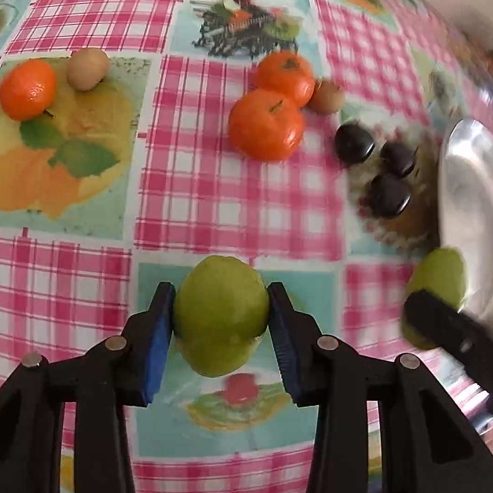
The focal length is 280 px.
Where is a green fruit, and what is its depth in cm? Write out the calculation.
Position in the image: (220, 309)
Edge pixels: (176, 295), (259, 337)
Apparent span = √((259 − 176)² + (337 − 295)²) = 93 px
Physical span ≈ 3.6 cm
Distance = focal length × physical span / apparent span = 280 × 3.6 / 93 = 10.8 cm
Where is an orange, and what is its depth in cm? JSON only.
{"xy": [28, 87], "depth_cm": 11.3}
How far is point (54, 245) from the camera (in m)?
0.130
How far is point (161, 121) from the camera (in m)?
0.153
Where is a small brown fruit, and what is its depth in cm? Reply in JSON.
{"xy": [87, 68], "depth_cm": 12.9}
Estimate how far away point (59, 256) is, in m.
0.129
